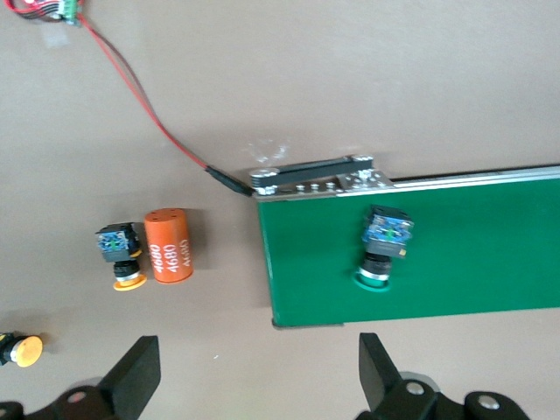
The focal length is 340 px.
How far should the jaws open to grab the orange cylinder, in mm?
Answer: 45 millimeters.
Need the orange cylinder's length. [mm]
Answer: 86 millimeters.
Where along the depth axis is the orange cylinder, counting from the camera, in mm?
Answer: 369 millimeters.
